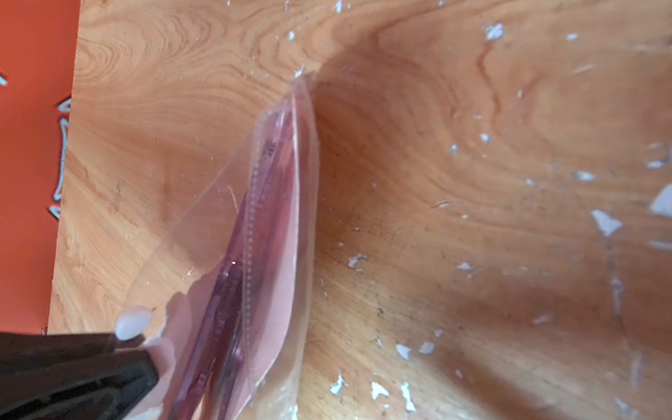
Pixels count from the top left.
The camera is separated from the point at [624, 90] by 9.7 centimetres.
Measured from the camera, the point at [146, 367] is 12.9 centimetres away.
Measured from the camera, the point at [604, 332] is 9.4 centimetres away.
In camera coordinates, the point at [141, 381] has a depth of 12.8 centimetres.
The distance of the point at [624, 90] from the point at [604, 332] is about 5.0 centimetres.
Of the point at [260, 54] and the point at [117, 376], the one in front from the camera's view is the point at [117, 376].
The camera depth at the point at [280, 160] is 15.0 centimetres.
